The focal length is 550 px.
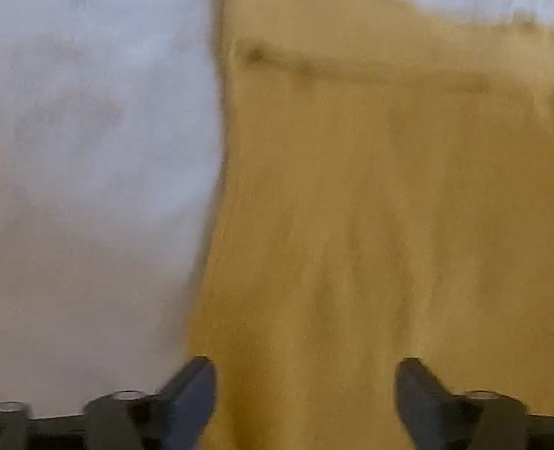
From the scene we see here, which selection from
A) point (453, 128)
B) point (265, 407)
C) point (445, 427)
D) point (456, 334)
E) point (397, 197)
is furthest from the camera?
point (453, 128)

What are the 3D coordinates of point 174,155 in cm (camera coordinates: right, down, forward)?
(-5.0, -3.4, 26.5)

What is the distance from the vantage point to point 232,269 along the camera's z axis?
0.222 m

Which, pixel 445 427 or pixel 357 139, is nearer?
pixel 445 427

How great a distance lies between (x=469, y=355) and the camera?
20.6cm

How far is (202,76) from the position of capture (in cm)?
31.5

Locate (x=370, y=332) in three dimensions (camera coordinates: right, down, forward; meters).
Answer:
(0.035, 0.041, 0.206)

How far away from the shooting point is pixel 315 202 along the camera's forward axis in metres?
0.255

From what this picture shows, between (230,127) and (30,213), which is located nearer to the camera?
(30,213)

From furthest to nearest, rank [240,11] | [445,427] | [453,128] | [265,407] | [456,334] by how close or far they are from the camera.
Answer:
[240,11], [453,128], [456,334], [265,407], [445,427]

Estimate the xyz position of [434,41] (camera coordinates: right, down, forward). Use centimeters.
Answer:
(11.6, -13.9, 38.8)

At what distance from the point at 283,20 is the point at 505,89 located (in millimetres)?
163

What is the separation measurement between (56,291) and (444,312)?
0.513ft

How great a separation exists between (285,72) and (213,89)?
0.049m

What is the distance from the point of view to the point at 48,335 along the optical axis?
0.188 meters

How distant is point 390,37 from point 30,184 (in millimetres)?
266

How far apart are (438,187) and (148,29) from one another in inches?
8.37

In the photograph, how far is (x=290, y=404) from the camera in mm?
182

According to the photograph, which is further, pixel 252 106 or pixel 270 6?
pixel 270 6

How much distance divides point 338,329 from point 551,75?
31.2 centimetres

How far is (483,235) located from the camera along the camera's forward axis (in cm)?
25.5

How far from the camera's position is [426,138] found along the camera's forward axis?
30.3 centimetres

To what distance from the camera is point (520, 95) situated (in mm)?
358
